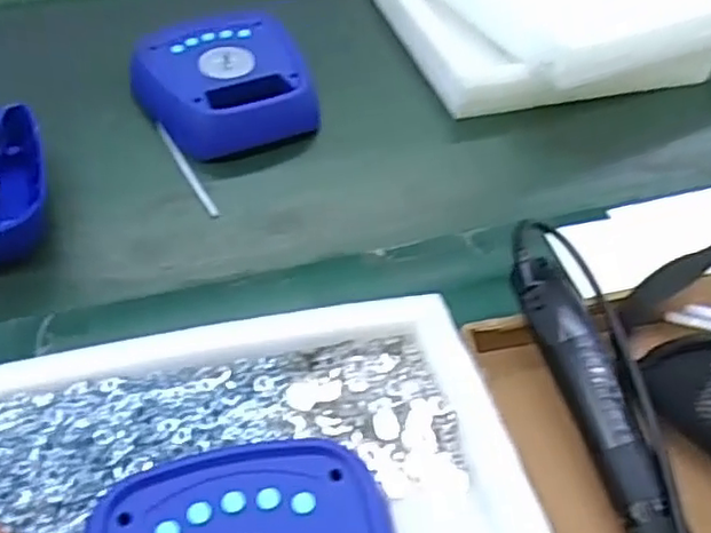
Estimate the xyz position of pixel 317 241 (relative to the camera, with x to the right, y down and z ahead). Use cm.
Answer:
(-3.1, -2.0, 59.0)

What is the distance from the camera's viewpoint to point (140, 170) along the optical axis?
25.37 inches

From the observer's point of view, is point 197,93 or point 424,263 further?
point 197,93

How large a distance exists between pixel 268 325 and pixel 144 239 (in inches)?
6.14

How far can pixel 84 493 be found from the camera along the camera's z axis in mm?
405

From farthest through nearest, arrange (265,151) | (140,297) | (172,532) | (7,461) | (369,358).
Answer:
(265,151)
(140,297)
(369,358)
(7,461)
(172,532)

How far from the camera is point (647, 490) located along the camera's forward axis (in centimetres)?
43.0

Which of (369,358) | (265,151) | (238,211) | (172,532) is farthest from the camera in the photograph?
(265,151)

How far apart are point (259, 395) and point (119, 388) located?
0.086 meters

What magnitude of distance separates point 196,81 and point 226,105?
41 millimetres

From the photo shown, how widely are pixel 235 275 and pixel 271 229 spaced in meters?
0.056

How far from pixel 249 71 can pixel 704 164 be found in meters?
0.438

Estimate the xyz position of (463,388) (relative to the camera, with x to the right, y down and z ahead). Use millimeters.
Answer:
(67, 76, 465)

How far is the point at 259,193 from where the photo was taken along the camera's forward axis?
0.627 meters

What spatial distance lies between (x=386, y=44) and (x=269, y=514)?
61.0cm

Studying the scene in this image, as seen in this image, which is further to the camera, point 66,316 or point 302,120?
point 302,120

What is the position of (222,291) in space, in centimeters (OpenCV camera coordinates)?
(-10.2, 1.9, 55.3)

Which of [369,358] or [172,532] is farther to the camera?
[369,358]

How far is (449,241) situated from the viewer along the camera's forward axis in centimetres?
59.8

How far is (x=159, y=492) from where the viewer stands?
0.378 metres

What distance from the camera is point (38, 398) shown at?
0.430 metres

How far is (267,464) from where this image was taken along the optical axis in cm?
39.8

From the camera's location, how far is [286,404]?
0.457 metres
